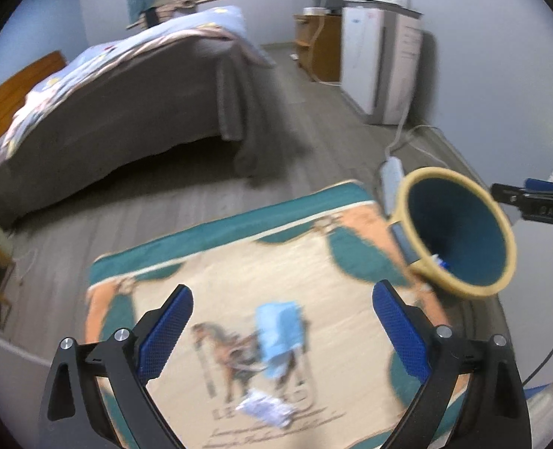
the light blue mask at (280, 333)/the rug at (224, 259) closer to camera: The light blue mask
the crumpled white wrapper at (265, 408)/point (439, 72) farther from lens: Point (439, 72)
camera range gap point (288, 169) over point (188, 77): 24.9 cm
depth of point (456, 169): 69.8 cm
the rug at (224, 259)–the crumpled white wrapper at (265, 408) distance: 20.2 cm
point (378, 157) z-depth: 78.1 cm
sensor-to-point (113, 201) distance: 76.0 cm
